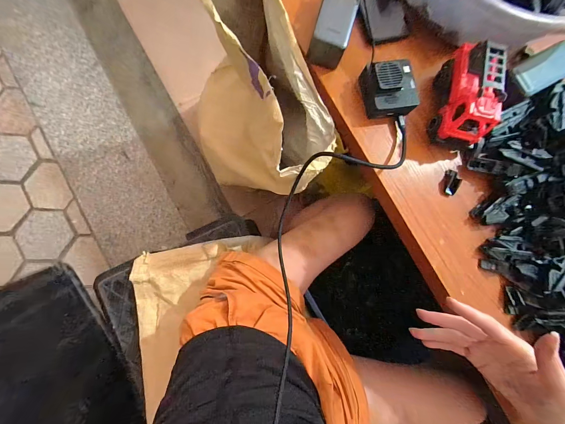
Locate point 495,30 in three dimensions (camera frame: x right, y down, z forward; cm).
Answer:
(30.9, -26.3, 37.6)

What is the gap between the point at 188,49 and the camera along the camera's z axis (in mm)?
1333

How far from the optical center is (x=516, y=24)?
0.361m

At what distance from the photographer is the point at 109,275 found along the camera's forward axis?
66.5 cm

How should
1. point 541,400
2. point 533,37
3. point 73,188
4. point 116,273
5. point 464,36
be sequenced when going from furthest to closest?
point 73,188
point 116,273
point 533,37
point 464,36
point 541,400

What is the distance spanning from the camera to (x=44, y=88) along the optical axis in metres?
1.053

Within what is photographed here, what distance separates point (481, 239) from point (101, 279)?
82.4 centimetres

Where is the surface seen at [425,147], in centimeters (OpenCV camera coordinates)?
(23.9, -10.7, 43.3)

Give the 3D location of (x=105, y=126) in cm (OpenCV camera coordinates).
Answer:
(-71.9, -34.8, 105.1)

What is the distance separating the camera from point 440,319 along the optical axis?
0.924ft

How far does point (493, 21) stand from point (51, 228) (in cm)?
137.1

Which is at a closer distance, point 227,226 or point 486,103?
point 486,103

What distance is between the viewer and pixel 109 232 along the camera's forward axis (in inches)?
39.00

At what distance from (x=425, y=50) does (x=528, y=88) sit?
0.562 ft

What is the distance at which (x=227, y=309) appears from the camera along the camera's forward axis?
45.2cm

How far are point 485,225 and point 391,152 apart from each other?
182mm

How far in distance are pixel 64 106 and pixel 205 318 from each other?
3.729 feet

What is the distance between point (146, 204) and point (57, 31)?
0.854 m

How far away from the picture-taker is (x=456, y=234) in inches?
16.06

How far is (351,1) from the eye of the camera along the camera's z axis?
1.283 feet

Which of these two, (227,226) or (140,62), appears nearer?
(227,226)

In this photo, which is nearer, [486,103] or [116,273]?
[486,103]

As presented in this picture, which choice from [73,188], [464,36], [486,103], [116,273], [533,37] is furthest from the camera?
[73,188]
